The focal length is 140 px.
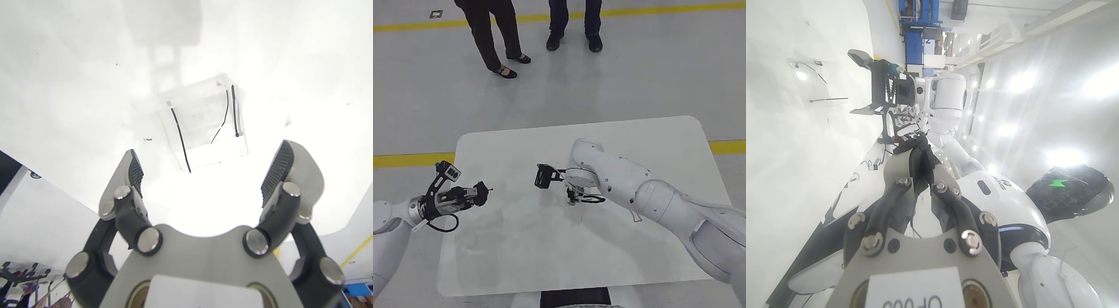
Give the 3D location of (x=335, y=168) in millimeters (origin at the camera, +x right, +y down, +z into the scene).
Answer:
(280, 28, 235)

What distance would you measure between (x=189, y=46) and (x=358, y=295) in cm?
570.8

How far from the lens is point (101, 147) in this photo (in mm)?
232

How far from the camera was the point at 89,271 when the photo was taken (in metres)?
0.069

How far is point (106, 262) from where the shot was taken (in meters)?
0.074

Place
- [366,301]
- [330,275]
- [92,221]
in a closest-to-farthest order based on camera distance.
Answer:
1. [330,275]
2. [92,221]
3. [366,301]

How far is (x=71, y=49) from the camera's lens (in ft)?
0.489

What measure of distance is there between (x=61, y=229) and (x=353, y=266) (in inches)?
196.04

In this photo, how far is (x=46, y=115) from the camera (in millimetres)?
200

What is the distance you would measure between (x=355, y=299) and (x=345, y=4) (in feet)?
18.449

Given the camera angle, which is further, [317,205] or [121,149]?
[317,205]

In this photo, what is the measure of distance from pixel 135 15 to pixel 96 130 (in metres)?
0.149

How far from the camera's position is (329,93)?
0.153m

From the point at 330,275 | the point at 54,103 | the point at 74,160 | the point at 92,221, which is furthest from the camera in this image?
the point at 92,221

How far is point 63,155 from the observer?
9.64 inches

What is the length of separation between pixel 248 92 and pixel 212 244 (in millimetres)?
167

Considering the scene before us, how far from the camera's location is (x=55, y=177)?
0.280 metres

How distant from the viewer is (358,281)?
3.115 metres

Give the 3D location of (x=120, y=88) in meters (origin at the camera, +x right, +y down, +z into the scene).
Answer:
(-0.075, -0.078, 0.170)

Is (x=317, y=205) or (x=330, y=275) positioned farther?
(x=317, y=205)

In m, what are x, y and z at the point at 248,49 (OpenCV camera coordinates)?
(0.067, -0.111, 0.133)

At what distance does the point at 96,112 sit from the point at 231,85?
0.569ft
